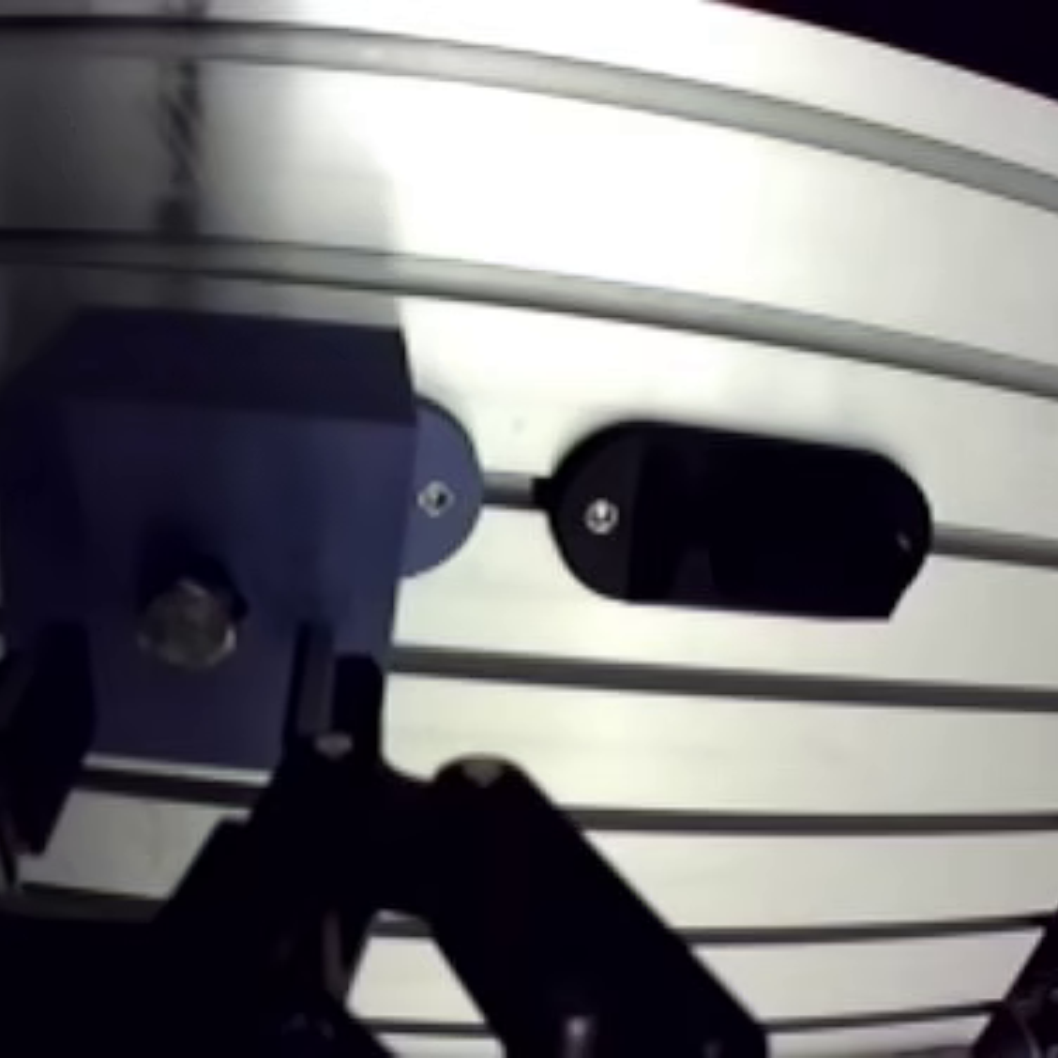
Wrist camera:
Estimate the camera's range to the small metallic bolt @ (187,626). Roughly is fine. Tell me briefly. 19 cm from the camera.
